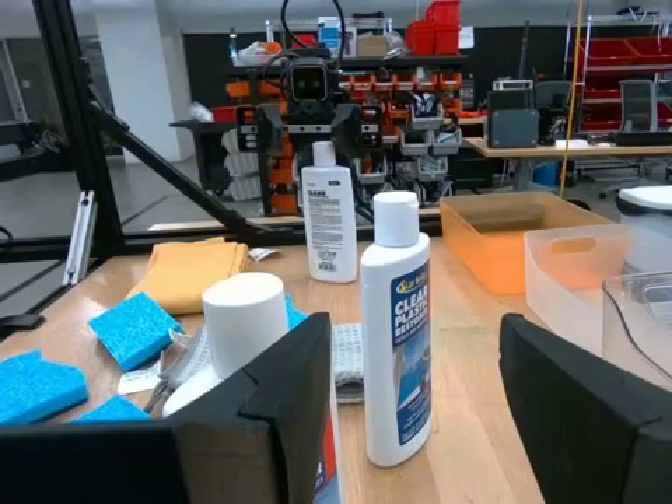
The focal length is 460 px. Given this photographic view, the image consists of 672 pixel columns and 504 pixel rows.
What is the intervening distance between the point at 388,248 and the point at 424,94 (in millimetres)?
2182

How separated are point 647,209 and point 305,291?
1.86m

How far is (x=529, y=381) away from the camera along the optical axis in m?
0.08

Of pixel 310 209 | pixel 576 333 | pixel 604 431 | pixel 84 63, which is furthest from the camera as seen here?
pixel 84 63

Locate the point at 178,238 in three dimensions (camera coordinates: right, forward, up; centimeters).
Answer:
(-25.9, 77.8, 2.2)

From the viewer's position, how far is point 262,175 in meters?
2.78

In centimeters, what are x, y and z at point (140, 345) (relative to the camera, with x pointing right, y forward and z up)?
(-17.9, 43.4, -8.6)

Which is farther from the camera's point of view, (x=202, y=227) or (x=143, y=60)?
(x=143, y=60)

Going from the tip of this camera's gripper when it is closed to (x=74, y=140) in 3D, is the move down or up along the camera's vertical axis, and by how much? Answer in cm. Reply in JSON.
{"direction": "up", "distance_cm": 18.2}

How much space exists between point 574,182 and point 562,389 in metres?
4.18

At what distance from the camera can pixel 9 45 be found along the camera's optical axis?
4.20 meters

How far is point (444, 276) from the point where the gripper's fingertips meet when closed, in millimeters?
502

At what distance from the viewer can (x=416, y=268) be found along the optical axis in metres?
0.26

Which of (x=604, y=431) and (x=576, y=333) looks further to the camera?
(x=576, y=333)

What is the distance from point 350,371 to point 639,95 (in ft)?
12.55

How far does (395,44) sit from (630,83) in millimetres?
2139

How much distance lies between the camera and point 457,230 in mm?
644

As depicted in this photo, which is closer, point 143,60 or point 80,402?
point 80,402

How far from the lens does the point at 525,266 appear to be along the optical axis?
485 millimetres

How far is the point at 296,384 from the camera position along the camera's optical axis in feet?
0.23

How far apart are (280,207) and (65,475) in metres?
2.83

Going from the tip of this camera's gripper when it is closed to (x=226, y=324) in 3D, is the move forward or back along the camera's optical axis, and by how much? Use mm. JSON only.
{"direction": "forward", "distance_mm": 38}

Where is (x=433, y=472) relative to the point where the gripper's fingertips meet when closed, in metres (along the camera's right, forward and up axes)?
(0.044, 0.182, -0.125)

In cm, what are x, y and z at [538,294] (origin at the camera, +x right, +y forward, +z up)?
(21.3, 45.7, -4.5)

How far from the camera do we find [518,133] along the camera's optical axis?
7.171ft

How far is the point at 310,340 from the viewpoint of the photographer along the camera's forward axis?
0.09 m

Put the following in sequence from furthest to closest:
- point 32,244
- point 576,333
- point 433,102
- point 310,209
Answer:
point 433,102 > point 32,244 > point 310,209 > point 576,333
